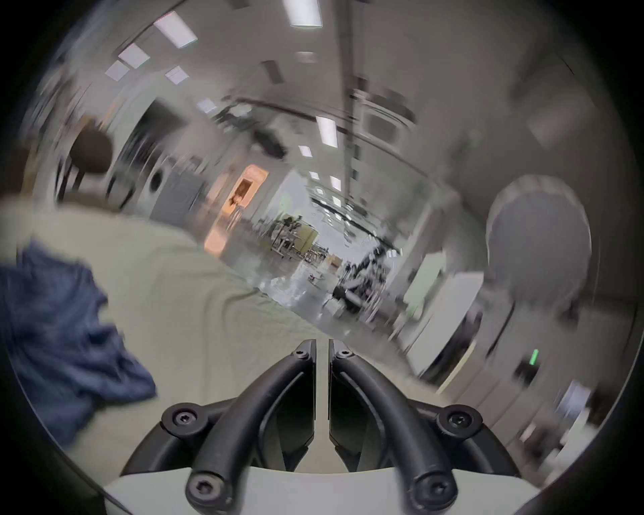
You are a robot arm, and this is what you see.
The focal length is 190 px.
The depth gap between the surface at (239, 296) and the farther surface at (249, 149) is 5.9 metres.
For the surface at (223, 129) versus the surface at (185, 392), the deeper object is the surface at (223, 129).
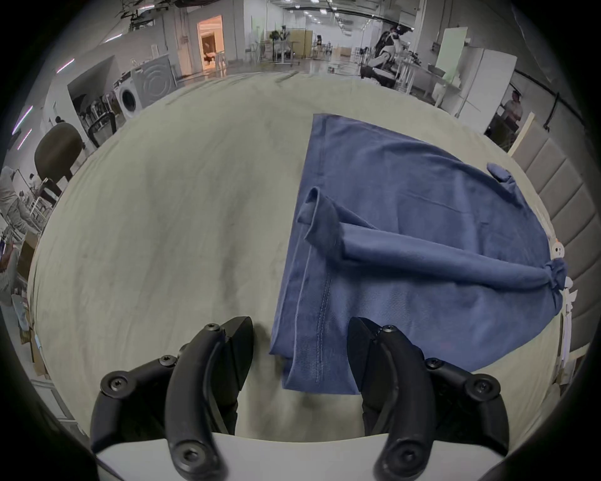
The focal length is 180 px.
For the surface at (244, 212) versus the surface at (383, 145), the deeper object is the surface at (383, 145).
